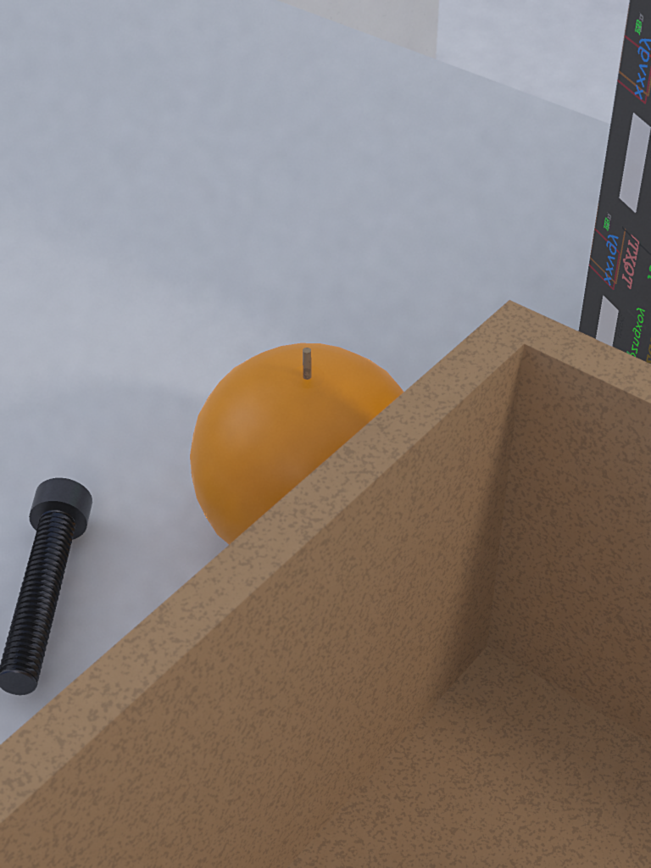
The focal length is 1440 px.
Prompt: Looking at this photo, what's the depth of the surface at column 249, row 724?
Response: 31.8 cm

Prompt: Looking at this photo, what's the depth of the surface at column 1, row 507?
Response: 47.6 cm

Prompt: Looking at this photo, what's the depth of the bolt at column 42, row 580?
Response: 43.3 cm

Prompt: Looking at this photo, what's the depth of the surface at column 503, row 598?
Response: 41.2 cm

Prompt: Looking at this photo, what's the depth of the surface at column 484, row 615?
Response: 41.5 cm

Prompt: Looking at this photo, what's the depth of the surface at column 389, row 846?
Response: 38.0 cm

